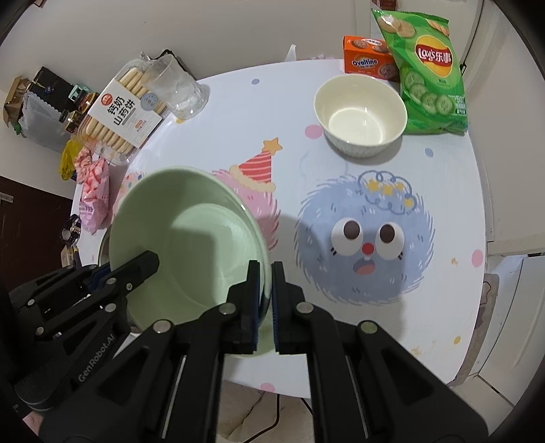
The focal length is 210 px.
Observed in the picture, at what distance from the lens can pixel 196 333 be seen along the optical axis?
0.203 feet

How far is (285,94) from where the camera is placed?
295 mm

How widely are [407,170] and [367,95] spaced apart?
4.47 inches

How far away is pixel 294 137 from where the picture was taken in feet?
0.903

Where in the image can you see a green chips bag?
(426,72)

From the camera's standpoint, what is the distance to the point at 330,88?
22.1cm

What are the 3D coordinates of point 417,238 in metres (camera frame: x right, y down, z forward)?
(0.186, 0.029, 0.202)

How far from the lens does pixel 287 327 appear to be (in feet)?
0.233

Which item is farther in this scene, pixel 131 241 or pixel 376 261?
pixel 376 261

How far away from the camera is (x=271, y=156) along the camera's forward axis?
0.280 m

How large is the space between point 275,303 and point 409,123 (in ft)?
0.898

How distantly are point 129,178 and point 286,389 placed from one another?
472 millimetres

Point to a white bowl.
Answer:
(361, 114)

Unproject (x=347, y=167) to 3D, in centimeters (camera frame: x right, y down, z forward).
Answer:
(10.6, -5.9, 24.5)

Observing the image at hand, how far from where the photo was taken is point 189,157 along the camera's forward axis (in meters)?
0.325

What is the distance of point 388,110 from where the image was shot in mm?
210

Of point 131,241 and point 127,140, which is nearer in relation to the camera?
point 131,241

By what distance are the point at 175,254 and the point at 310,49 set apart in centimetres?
103.2

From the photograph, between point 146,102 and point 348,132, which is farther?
point 146,102

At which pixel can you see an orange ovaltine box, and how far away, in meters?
(368,61), 0.226 meters
